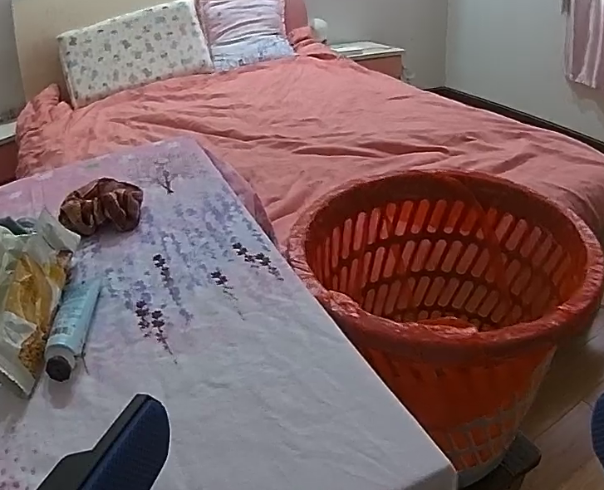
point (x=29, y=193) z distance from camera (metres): 0.55
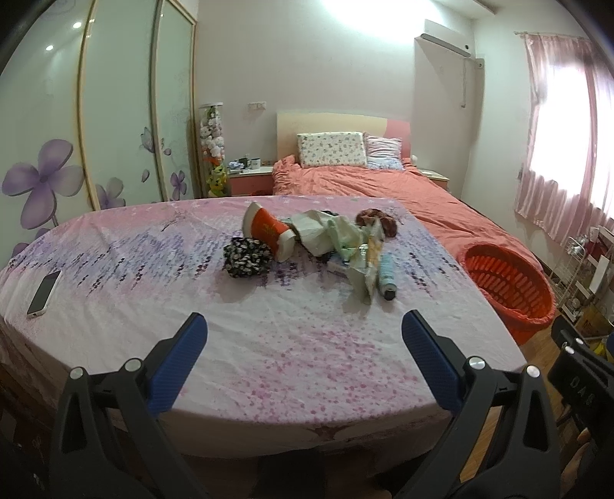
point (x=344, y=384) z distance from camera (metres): 0.20
